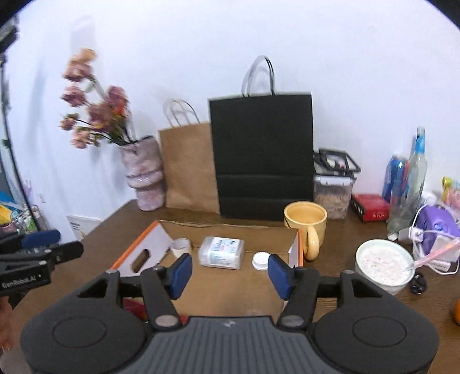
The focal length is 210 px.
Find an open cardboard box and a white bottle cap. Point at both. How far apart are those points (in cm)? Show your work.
Open cardboard box: at (230, 276), depth ≈ 41.3 cm
White bottle cap: at (261, 260), depth ≈ 42.1 cm
Gap across the image ≈ 7.0 cm
Depth gap = 42.1 - 41.3 = 0.8 cm
Total distance = sqrt(gap across the image^2 + depth gap^2) = sqrt(7.0^2 + 0.8^2) = 7.0 cm
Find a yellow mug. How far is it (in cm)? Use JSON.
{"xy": [307, 227], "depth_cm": 41.0}
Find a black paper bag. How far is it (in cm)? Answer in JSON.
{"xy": [263, 155], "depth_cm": 50.7}
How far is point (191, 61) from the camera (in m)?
0.531
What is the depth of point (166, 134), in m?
0.634
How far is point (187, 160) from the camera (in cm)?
62.7
